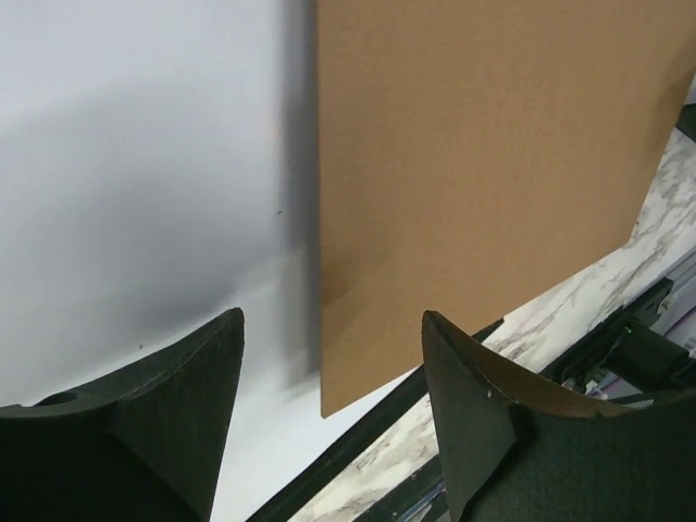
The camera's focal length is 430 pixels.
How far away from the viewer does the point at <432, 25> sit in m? about 0.141 m
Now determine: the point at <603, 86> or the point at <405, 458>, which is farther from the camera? the point at <405, 458>
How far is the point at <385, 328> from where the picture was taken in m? about 0.201 m
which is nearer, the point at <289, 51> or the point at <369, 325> the point at <289, 51>
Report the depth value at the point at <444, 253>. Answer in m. about 0.203 m
